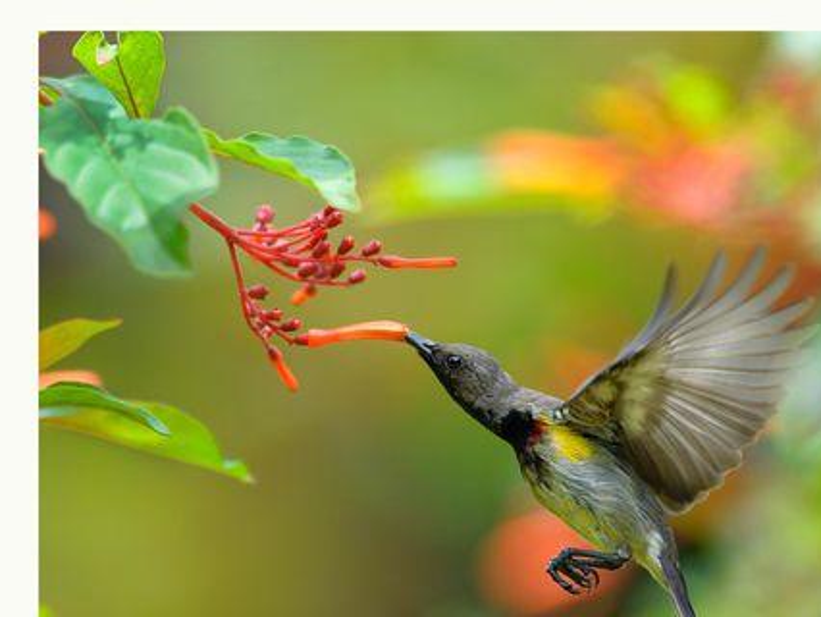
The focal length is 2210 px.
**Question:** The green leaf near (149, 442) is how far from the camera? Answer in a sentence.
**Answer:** The green leaf near (149, 442) has a depth from the camera of 48 cm.

